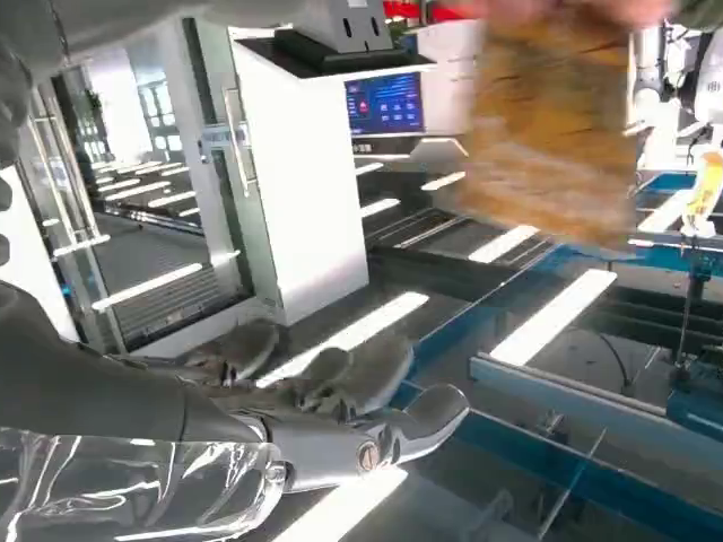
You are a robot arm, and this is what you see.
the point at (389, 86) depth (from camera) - 8384 millimetres.
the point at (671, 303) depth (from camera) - 3240 millimetres.
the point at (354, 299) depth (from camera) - 4183 millimetres.
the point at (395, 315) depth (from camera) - 3419 millimetres.
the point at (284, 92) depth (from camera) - 3340 millimetres.
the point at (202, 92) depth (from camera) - 3647 millimetres.
